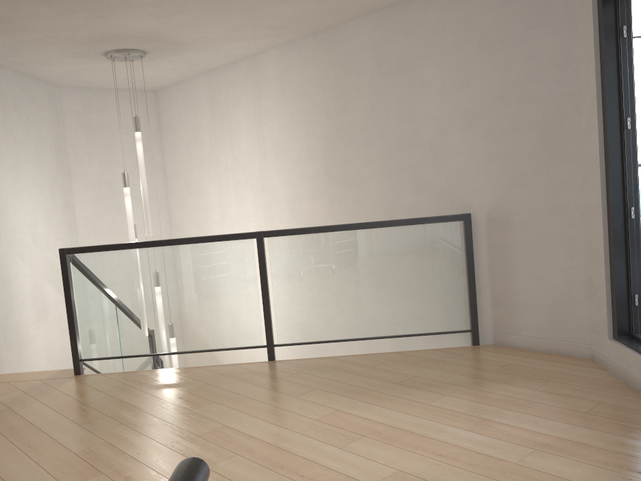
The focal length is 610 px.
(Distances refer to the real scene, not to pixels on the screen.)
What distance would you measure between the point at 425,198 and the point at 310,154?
4.58ft

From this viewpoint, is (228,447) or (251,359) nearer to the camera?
(228,447)

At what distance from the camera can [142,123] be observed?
302 inches

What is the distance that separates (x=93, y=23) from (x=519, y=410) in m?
4.06

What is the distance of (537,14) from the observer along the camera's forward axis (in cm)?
406

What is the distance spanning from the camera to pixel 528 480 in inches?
101

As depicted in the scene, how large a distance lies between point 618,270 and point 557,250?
0.50 metres

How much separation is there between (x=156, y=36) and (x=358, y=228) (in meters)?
2.46

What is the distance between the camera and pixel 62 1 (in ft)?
13.4

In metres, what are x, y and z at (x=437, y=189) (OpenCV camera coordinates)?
(0.93, -0.40, 4.82)

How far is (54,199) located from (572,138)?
5.25 m

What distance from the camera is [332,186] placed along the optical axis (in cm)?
567

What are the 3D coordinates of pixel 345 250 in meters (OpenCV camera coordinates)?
(0.19, 0.08, 4.60)

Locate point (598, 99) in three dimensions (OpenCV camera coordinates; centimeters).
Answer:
(168, -85, 369)

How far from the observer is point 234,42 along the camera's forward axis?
5.64 metres

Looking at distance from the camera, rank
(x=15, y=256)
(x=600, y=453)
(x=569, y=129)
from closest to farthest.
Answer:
1. (x=600, y=453)
2. (x=569, y=129)
3. (x=15, y=256)

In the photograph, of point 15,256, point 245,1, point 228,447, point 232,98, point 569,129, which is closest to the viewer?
point 228,447

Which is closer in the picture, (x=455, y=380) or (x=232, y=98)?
(x=455, y=380)

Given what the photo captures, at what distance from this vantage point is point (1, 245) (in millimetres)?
5494

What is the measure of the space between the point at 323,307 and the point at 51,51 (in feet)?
11.0

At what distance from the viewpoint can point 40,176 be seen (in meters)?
6.34

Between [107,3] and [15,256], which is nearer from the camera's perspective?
[107,3]

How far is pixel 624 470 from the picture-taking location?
2598mm
